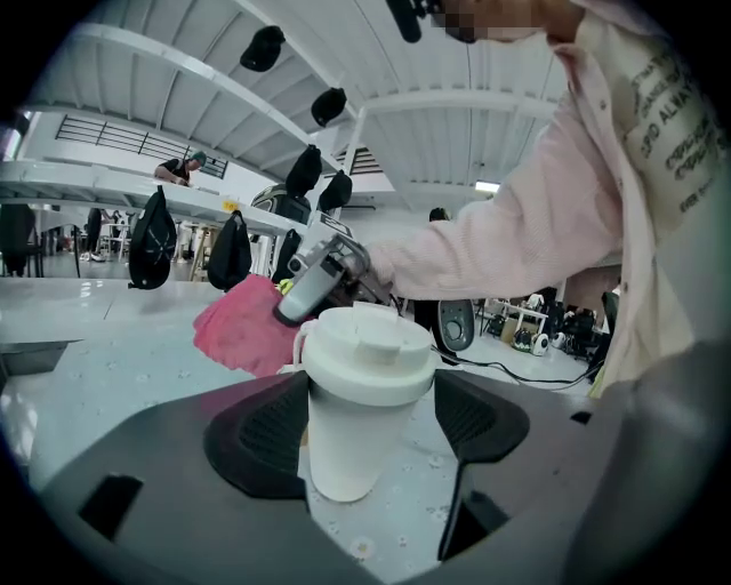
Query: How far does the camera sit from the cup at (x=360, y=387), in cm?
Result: 8.0 centimeters.
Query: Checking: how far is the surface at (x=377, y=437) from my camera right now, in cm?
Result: Approximately 8.5 centimeters.
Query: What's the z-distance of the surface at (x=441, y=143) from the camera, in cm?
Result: I'd say 196.0 centimeters.
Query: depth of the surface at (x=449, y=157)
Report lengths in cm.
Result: It's roughly 221.0 centimeters from the lens.
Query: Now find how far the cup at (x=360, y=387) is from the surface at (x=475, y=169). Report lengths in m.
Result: 3.500 meters or so.
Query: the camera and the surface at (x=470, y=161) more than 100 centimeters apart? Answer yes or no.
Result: Yes
